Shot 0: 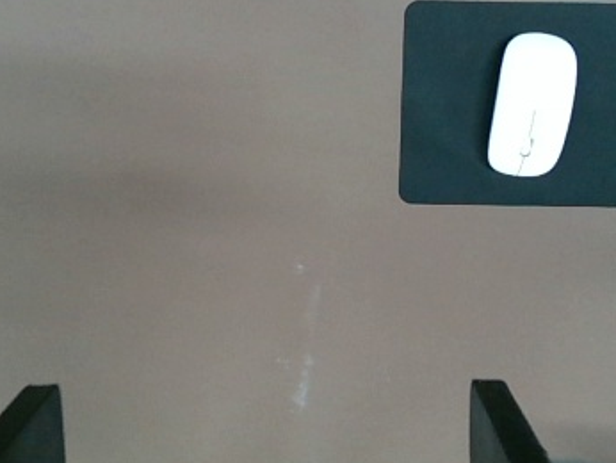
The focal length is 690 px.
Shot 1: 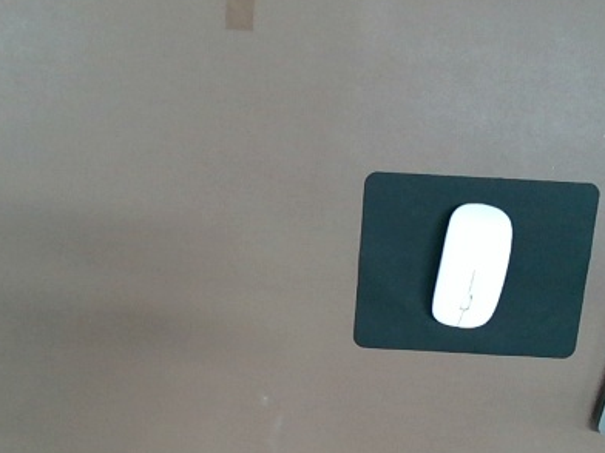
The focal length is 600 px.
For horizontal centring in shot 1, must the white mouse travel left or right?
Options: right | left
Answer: left
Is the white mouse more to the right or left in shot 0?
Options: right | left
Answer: right
